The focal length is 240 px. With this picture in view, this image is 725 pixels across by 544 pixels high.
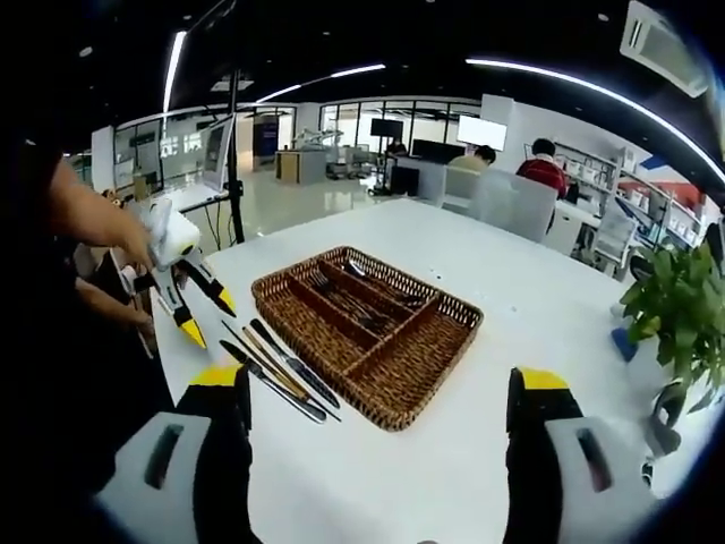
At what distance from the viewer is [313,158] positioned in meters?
4.796

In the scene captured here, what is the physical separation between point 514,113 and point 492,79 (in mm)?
1007

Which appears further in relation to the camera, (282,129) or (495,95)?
(282,129)

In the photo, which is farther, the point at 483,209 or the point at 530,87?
the point at 530,87

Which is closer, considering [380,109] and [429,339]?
[429,339]

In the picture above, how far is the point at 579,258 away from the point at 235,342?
353.7 cm

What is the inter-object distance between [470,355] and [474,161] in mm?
2321

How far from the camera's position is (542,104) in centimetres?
351.2

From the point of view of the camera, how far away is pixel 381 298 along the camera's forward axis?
1.390ft

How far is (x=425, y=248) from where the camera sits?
0.716 metres

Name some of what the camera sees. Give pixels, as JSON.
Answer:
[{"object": "tray", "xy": [368, 329]}]

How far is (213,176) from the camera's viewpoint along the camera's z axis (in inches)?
24.30

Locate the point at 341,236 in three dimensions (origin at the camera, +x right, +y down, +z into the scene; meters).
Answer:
(-0.108, -0.091, 0.742)

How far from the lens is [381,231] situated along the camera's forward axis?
799 mm

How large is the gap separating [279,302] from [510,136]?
6066 mm

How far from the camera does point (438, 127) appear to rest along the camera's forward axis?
522.6 cm

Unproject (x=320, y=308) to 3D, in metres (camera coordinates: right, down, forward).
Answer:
(-0.098, 0.077, 0.408)

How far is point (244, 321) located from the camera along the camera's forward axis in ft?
1.256
